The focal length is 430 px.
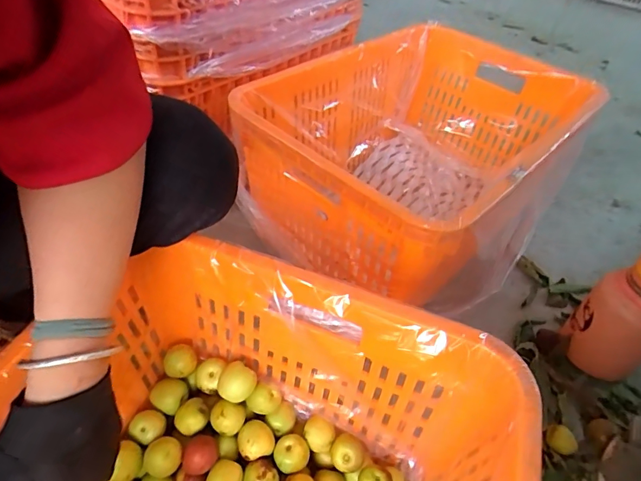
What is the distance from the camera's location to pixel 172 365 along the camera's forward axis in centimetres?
47.4

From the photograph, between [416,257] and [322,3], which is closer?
[416,257]

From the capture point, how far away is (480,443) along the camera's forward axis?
1.156 feet

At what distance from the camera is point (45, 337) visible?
27.3cm

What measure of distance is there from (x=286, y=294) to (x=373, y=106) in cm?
50.2

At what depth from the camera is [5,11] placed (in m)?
0.190

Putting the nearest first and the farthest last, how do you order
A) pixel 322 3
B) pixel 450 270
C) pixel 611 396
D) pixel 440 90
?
pixel 450 270 → pixel 611 396 → pixel 322 3 → pixel 440 90

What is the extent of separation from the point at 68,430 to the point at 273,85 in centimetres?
51.5

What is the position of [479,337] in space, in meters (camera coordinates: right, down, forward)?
(0.127, 0.078, 0.347)

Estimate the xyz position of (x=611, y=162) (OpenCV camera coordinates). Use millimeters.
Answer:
(692, -186, 1039)

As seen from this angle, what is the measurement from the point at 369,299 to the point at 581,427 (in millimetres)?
410

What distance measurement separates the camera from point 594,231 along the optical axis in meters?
0.858

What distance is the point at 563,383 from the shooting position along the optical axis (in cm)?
60.7

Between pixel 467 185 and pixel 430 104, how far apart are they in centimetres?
18.9

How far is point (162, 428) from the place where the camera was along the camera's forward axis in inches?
17.91

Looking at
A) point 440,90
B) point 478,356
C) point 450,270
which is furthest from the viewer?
point 440,90

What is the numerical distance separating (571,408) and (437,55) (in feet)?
2.108

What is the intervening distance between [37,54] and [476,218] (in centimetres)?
39.7

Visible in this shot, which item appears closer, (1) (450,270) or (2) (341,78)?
(1) (450,270)

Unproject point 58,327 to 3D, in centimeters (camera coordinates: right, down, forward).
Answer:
(-16.6, 5.5, 27.4)

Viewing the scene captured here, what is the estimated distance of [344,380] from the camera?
1.462 feet

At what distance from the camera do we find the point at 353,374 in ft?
1.410
